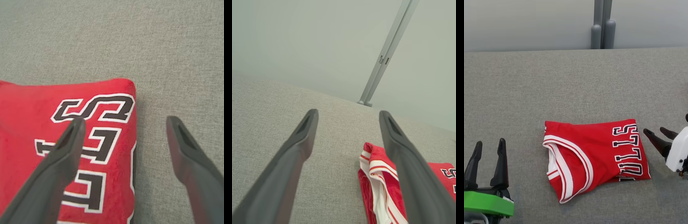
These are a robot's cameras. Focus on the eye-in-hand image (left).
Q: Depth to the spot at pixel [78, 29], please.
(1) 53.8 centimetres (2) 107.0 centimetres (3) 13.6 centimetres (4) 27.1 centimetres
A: (4) 27.1 centimetres
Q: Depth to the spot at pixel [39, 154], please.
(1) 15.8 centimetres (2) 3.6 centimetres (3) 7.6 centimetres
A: (1) 15.8 centimetres
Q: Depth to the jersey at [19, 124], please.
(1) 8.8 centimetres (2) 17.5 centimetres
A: (2) 17.5 centimetres
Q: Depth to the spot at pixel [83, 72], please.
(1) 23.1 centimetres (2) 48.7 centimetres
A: (1) 23.1 centimetres
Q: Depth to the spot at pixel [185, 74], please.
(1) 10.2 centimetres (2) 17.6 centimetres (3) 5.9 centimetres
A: (2) 17.6 centimetres
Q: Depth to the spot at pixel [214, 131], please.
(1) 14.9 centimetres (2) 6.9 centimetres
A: (1) 14.9 centimetres
